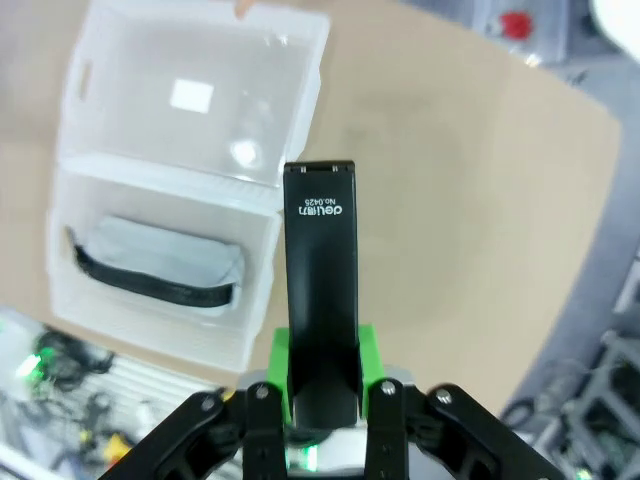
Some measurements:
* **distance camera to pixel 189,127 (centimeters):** 41.0
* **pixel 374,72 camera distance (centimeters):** 40.0
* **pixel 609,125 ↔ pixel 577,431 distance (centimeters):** 191.7
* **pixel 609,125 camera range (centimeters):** 41.9
